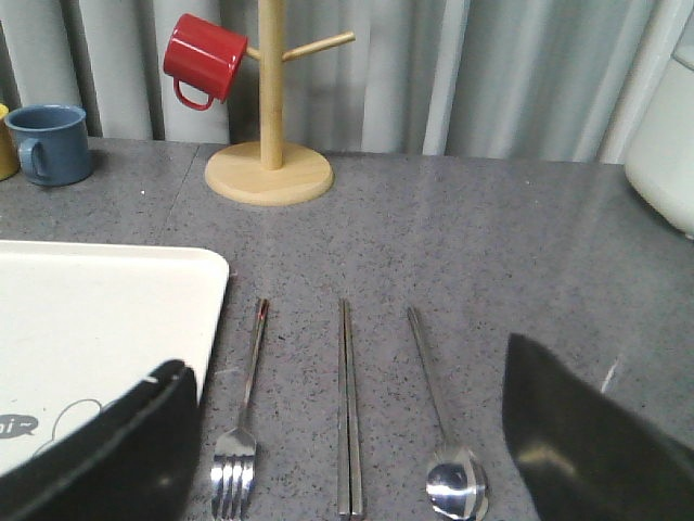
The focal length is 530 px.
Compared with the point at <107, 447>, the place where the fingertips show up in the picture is higher.
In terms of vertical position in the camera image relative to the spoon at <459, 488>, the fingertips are further up.
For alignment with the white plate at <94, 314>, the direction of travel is left.
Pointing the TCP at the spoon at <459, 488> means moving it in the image down.
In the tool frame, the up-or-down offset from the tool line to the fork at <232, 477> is 16 cm down.
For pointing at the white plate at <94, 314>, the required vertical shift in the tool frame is down.
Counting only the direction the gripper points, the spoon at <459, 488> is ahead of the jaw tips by 15 cm.
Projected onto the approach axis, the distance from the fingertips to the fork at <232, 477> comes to 14 cm.
